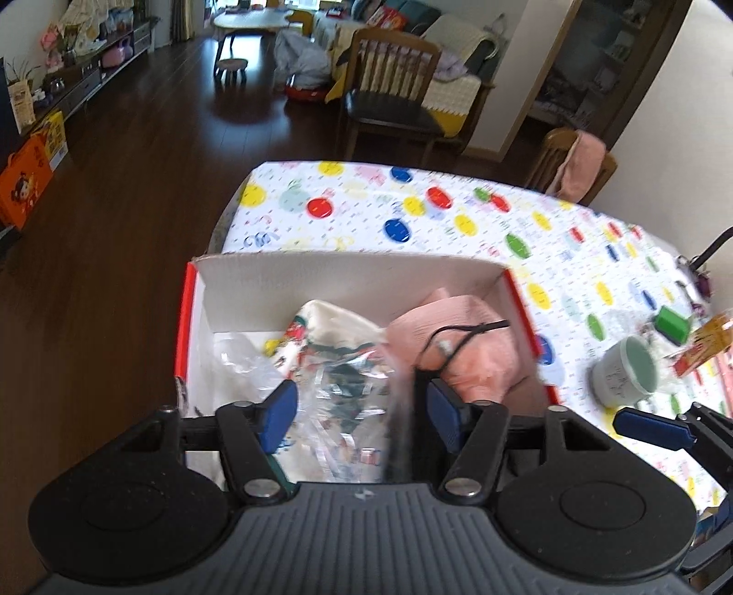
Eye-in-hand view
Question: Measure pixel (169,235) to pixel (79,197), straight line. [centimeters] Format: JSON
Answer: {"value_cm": 69.0}

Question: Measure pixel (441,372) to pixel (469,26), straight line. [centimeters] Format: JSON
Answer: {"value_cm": 223.7}

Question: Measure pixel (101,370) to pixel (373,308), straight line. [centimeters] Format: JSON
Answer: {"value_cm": 103.7}

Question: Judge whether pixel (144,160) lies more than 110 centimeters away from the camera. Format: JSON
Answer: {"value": true}

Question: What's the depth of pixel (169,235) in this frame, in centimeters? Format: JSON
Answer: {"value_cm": 122.0}

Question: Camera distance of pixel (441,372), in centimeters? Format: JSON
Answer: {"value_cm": 24.4}

